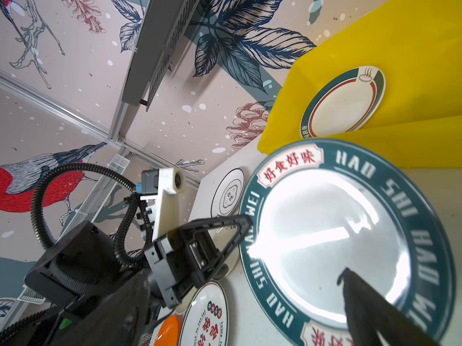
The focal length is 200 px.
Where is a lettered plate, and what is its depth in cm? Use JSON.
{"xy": [338, 212], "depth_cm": 16.7}
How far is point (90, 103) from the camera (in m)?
0.72
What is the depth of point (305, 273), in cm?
18.5
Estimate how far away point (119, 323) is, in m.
0.07
